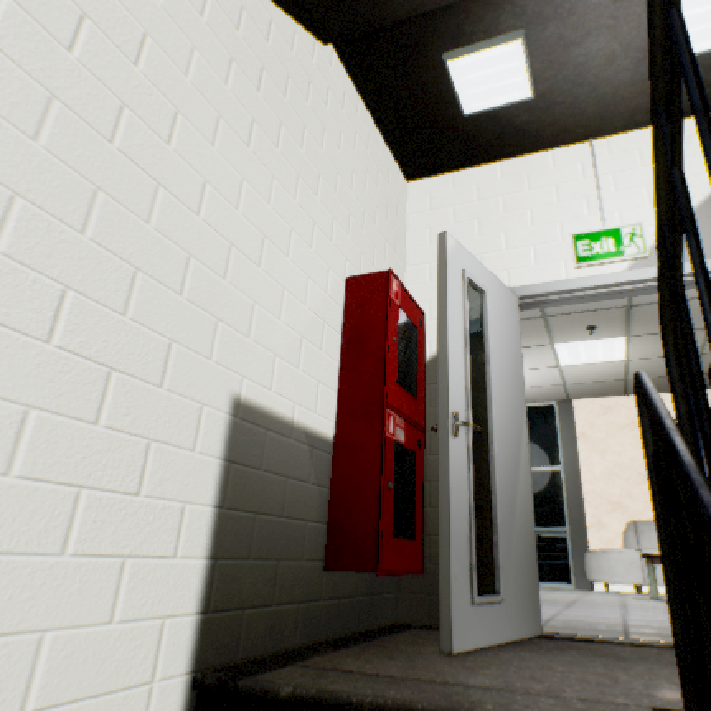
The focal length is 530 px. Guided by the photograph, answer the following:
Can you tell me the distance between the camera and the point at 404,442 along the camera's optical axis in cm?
295

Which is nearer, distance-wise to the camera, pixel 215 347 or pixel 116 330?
pixel 116 330

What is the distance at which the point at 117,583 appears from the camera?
5.11 ft

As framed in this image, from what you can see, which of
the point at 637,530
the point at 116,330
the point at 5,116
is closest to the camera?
the point at 5,116

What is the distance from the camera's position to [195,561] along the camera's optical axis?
183 cm

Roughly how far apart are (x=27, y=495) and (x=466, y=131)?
11.9ft

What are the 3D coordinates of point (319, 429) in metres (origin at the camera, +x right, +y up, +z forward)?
(-0.17, -0.36, 2.67)

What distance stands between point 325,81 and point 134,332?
2.23m

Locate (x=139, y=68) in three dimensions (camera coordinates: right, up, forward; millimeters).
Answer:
(-727, 976, 1784)

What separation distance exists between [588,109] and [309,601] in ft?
11.8

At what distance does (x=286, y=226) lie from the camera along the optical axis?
256cm

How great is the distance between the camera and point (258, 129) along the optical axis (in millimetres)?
2417

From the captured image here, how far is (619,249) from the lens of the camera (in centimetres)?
346

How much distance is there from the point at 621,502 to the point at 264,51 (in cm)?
922

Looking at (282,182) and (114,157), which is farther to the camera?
(282,182)

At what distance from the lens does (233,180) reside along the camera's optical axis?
2.21 metres

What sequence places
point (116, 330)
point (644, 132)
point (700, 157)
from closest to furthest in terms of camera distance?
point (116, 330), point (700, 157), point (644, 132)

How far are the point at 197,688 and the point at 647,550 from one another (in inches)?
330

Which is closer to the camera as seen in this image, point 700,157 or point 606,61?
point 606,61

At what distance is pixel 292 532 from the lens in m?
2.38

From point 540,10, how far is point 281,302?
7.68 feet

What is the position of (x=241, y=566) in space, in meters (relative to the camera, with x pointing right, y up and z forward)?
(-0.42, -0.78, 2.05)

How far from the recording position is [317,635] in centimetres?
248
